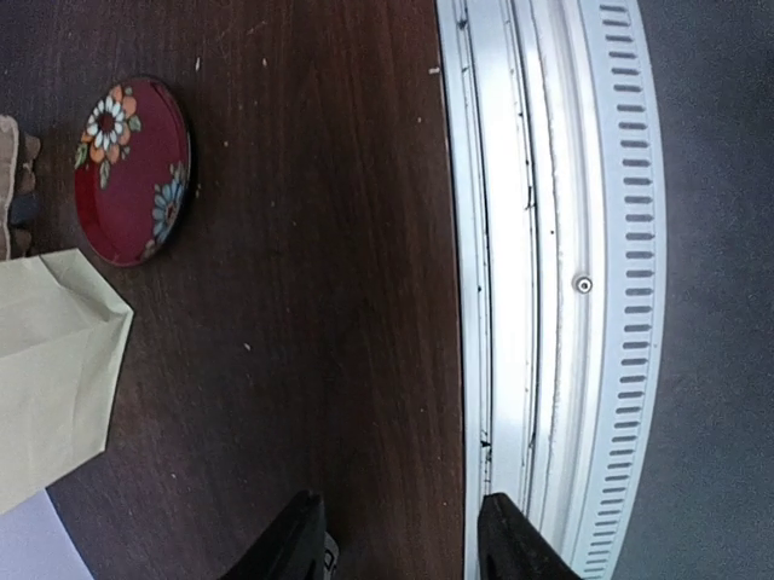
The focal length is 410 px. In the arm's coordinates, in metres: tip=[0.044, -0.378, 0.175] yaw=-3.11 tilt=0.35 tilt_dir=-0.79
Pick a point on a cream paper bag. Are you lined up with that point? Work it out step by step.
Cream paper bag: pixel (55, 363)
Where the gripper would land: (466, 345)
Gap right in the image ≈ -0.297 m
Gap up in the image ≈ -0.021 m
Image right, in the arm's axes = (cos(yaw), sin(yaw)) = (cos(-3.11), sin(-3.11)) = (-1.000, -0.032)
Image up, in the arm's axes = (-sin(yaw), cos(yaw)) = (0.032, -1.000)
Move = gap right × image right + gap up × image up = -0.297 × (-1.000, -0.032) + (-0.021) × (0.032, -1.000) = (0.296, 0.031) m
Target = tip + move = (0.044, -0.378) + (0.296, 0.031) = (0.340, -0.347) m
Distance to move = √(0.296² + 0.031²) = 0.298 m
Lined up (within 0.02 m)? 0.298 ≥ 0.02, so no
